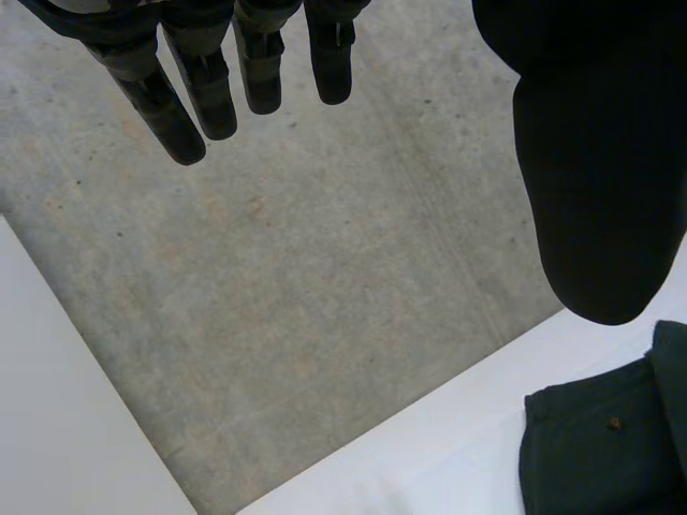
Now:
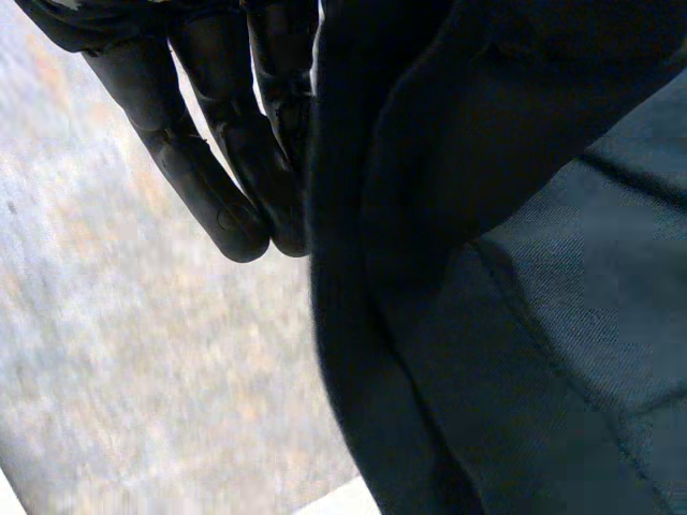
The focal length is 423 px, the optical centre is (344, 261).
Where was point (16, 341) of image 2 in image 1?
[134, 331]
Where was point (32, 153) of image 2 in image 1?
[130, 193]
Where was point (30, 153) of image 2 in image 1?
[128, 193]
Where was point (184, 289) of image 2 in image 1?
[248, 282]
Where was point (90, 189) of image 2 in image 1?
[172, 214]
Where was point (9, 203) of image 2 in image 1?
[118, 232]
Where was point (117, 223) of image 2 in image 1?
[195, 238]
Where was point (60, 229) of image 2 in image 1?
[155, 246]
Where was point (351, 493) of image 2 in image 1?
[388, 425]
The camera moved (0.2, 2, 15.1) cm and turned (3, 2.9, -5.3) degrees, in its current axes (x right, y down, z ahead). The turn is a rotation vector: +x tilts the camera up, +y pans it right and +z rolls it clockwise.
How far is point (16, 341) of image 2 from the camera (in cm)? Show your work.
In image 1: (134, 331)
Lens distortion: small
With the camera's turn undone = (134, 331) rotated by (-3, -2.9, 5.3) degrees = (98, 335)
Shift in x = 98 − 16 = 82 px
Pixels from centre = 98 − 344 = -246 px
Depth = (focal length × move right − pixels from centre × move ahead) / shift = (423 × 0.2 − (-246) × 15.1) / 82 = (84.6 − (-3714.6)) / 82 = 3799.2 / 82 = 46.3 cm
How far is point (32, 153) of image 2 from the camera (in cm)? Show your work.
In image 1: (130, 193)
Lens distortion: small
With the camera's turn undone = (130, 193) rotated by (-3, -2.9, 5.3) degrees = (111, 193)
Shift in x = 111 − 32 = 79 px
Pixels from centre = 111 − 344 = -233 px
Depth = (focal length × move right − pixels from centre × move ahead) / shift = (423 × 0.2 − (-233) × 15.1) / 79 = (84.6 − (-3518.3)) / 79 = 3602.9 / 79 = 45.6 cm
